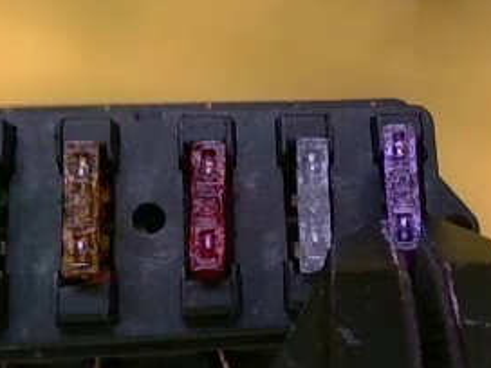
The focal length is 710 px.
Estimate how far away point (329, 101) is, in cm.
11.7
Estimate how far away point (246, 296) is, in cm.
10.8
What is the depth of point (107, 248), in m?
0.11
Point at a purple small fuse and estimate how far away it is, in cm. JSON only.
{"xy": [399, 139], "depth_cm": 11.3}
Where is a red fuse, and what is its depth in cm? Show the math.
Pixel: (206, 156)
Endpoints: (208, 280), (210, 141)
Size in the image = sqrt((210 - 208)^2 + (280 - 141)^2) = 139 px
Physical size: about 2.2 cm
Distance = focal length * physical size / size in the image = 710 * 2.2 / 139 = 11.2 cm
